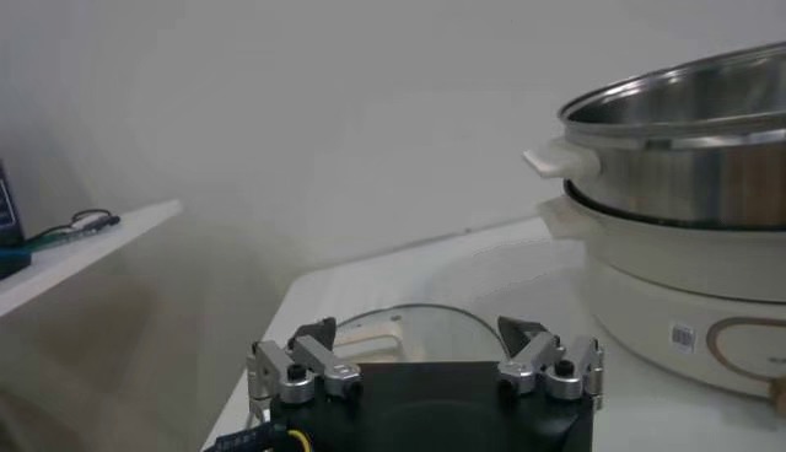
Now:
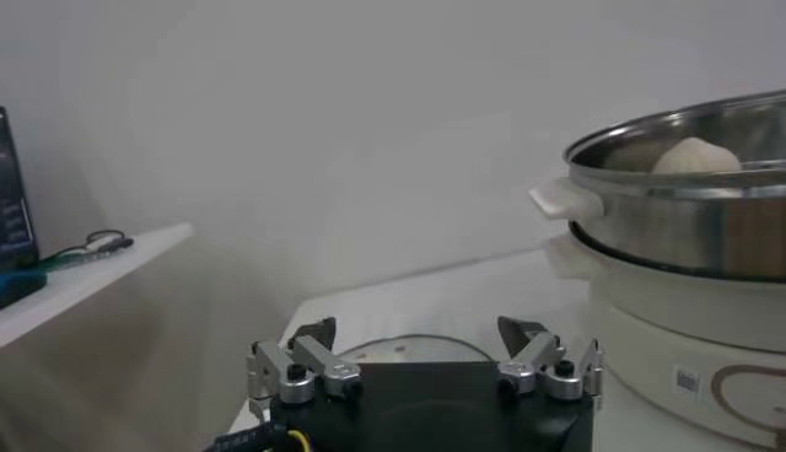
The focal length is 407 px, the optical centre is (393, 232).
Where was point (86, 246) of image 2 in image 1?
[71, 225]
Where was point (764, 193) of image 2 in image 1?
[764, 138]
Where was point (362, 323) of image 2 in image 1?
[358, 296]
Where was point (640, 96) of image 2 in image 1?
[635, 56]
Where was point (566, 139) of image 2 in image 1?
[561, 101]
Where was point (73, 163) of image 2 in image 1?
[53, 142]
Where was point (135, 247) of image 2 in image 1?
[122, 225]
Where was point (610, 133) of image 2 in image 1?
[607, 92]
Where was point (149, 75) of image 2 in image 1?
[126, 46]
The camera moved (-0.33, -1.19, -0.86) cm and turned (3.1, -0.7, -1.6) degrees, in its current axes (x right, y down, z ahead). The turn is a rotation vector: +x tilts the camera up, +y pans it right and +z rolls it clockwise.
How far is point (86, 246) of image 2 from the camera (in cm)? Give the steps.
Match in image 1: (71, 225)
Lens distortion: small
With the camera's turn undone = (71, 225) rotated by (-3.1, 0.7, 1.6) degrees = (79, 238)
Disparity in y = 238 - 246 = -8 px, too small to triangulate
Estimated depth ~ 59.8 cm
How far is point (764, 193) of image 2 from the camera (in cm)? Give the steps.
Match in image 1: (764, 138)
Lens distortion: small
With the camera's turn undone = (764, 138) rotated by (-3.1, 0.7, 1.6) degrees = (771, 170)
Disparity in y = 170 - 193 = -23 px
Pixels from centre = 170 - 232 = -62 px
Depth = (focal length * move down - pixels from centre * move ahead) / disparity = (407 * (-1.19) - (-62) * (-0.86)) / (-23) = (-484.33 - 53.32) / (-23) = -537.65 / (-23) = 23.4 cm
